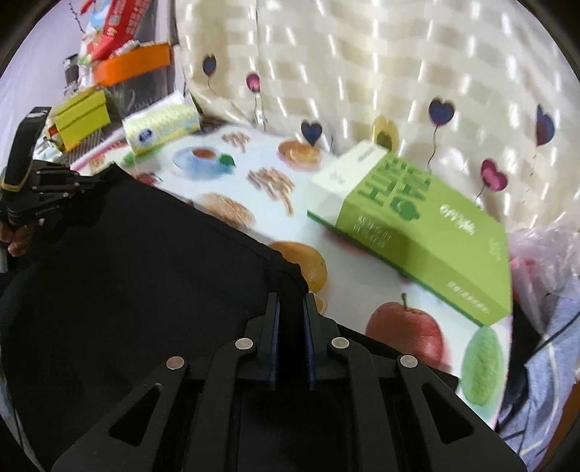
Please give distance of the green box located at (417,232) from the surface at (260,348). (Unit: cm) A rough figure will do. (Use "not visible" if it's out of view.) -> 16 centimetres.
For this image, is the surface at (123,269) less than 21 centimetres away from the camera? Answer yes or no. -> Yes.
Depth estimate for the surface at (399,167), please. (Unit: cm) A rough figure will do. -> 24 centimetres.
